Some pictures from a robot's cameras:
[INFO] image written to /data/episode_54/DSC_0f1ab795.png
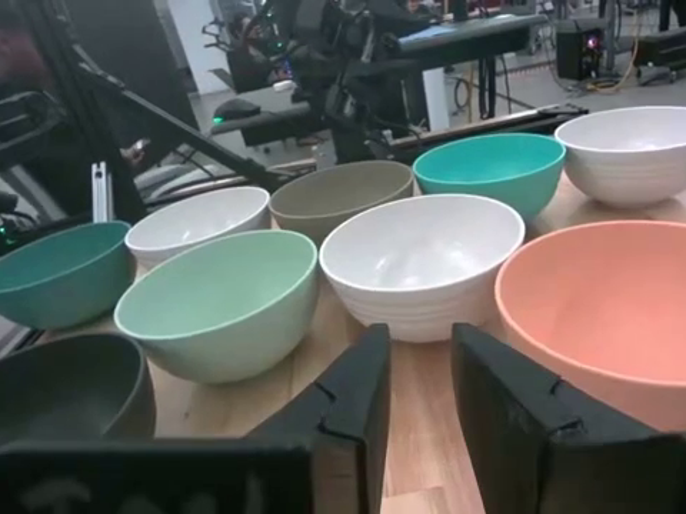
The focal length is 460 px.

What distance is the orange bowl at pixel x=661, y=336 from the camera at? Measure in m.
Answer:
0.287m.
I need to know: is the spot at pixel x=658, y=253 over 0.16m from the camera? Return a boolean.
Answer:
True
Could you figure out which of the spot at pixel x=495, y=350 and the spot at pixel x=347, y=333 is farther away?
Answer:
The spot at pixel x=347, y=333.
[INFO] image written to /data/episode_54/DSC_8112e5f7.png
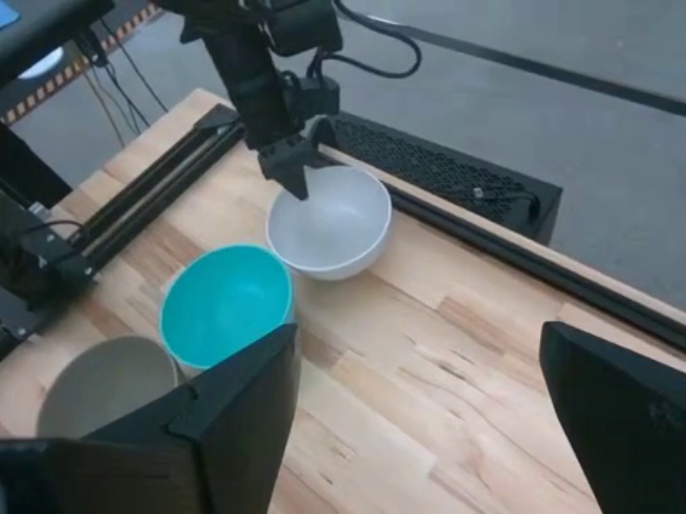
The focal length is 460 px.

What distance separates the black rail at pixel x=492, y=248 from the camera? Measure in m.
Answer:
0.549m.
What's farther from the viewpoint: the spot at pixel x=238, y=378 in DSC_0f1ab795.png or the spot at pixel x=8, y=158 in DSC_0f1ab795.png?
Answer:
The spot at pixel x=8, y=158 in DSC_0f1ab795.png.
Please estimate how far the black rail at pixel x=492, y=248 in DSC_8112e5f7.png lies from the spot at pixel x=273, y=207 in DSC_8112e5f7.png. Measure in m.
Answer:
0.270m.
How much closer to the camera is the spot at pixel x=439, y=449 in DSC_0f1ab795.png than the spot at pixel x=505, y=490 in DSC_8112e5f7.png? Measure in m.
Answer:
0.160m.
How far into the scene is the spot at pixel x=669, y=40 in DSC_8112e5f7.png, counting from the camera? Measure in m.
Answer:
1.911m.
